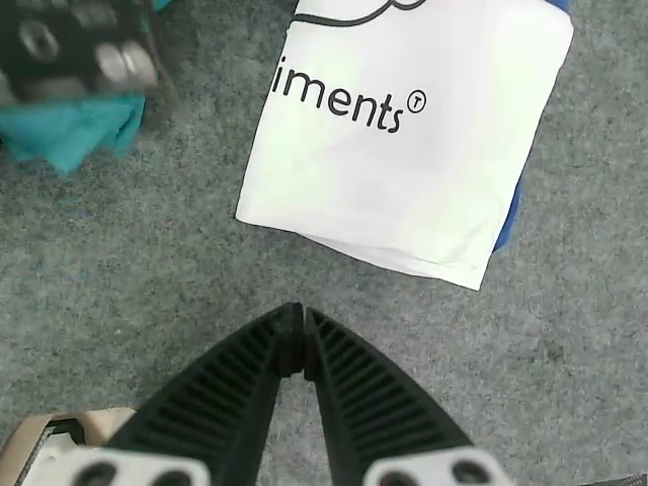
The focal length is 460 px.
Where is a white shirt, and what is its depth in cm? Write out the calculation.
Pixel: (406, 153)
Opposite edges: (275, 72), (529, 150)
Apparent size = √((529 − 275)² + (150 − 72)²) = 266 px
Physical size ≈ 14.0 cm
Depth = focal length × physical size / apparent size = 460 × 14.0 / 266 = 24.2 cm
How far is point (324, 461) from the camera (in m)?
0.282
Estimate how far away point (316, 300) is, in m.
0.275
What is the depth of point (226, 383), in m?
0.099
